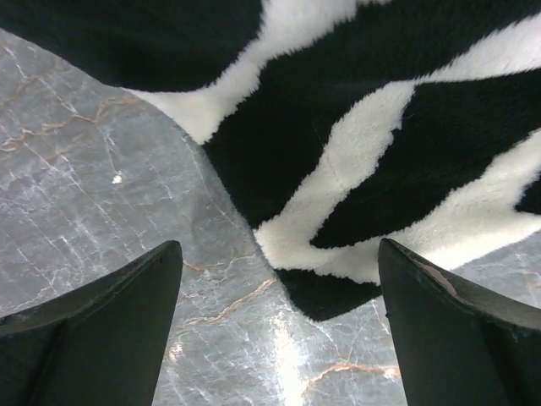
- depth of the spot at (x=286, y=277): 17 centimetres
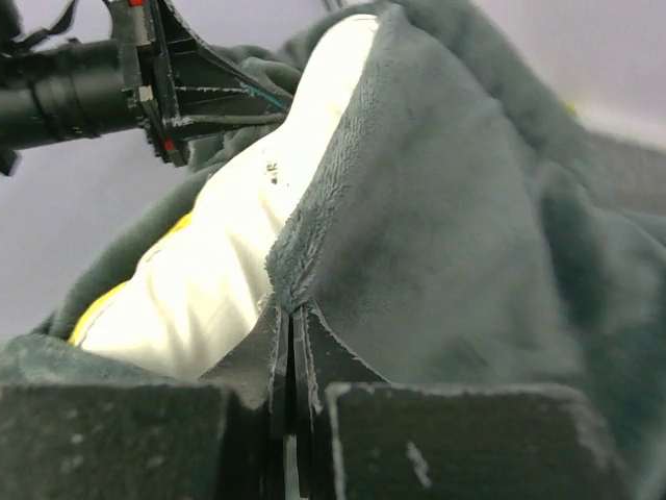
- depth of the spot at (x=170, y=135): 27 centimetres
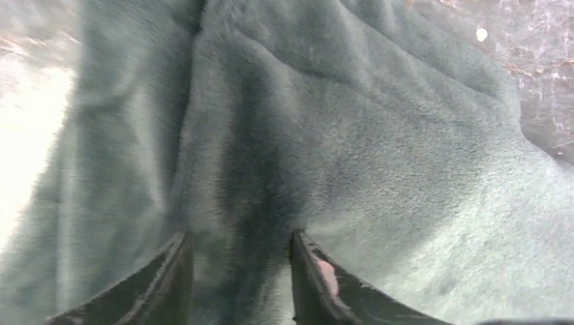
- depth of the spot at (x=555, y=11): 28 centimetres
